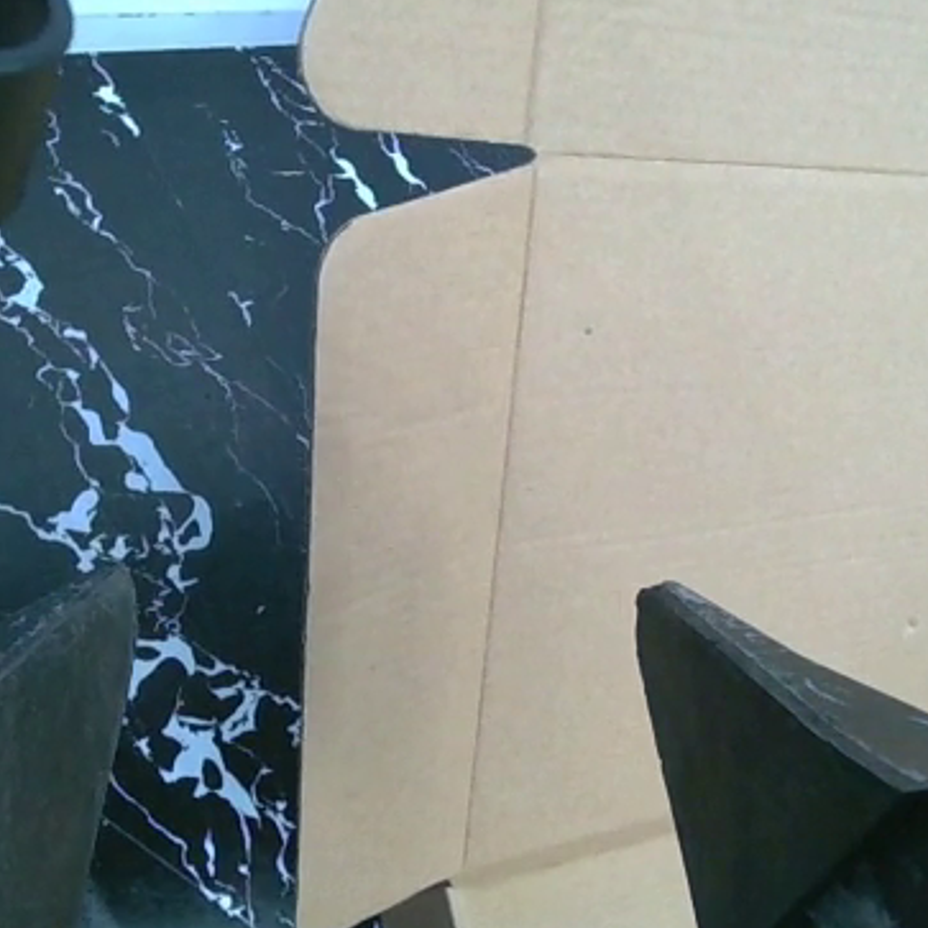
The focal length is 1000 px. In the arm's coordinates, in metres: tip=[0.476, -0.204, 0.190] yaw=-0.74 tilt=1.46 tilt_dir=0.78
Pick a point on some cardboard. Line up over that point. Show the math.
Cardboard: at (816, 331)
Where the gripper would land: (104, 849)
Offset right in the image ≈ 0.112 m
Offset up in the image ≈ 0.100 m
Image right, in the arm's axes = (cos(yaw), sin(yaw)) = (cos(-0.74), sin(-0.74)) = (0.738, -0.674)
Image up, in the arm's axes = (-sin(yaw), cos(yaw)) = (0.674, 0.738)
Move = offset right × image right + offset up × image up = 0.112 × (0.738, -0.674) + 0.100 × (0.674, 0.738) = (0.150, -0.002) m
Target = tip + move = (0.476, -0.204) + (0.150, -0.002) = (0.626, -0.206) m
Distance to move = √(0.150² + (-0.002)²) = 0.150 m
Already lined up (within 0.02 m)? 0.150 ≥ 0.02, so no
